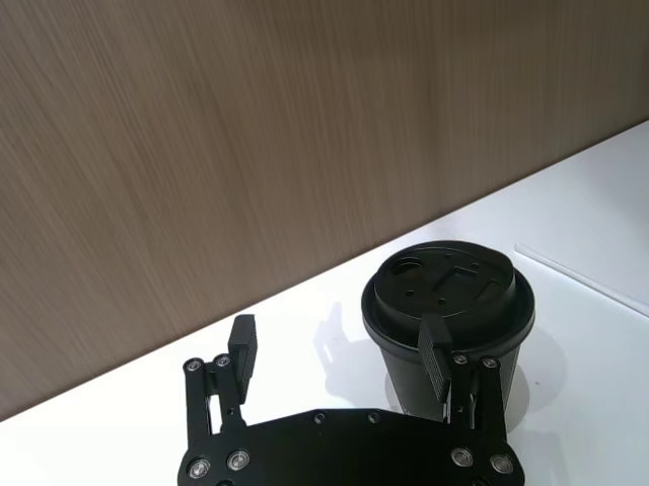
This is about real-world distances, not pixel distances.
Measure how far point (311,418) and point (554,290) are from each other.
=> 293 millimeters
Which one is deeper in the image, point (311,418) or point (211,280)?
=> point (211,280)
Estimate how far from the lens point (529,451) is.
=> 226 millimeters
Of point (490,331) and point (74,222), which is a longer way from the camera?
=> point (74,222)
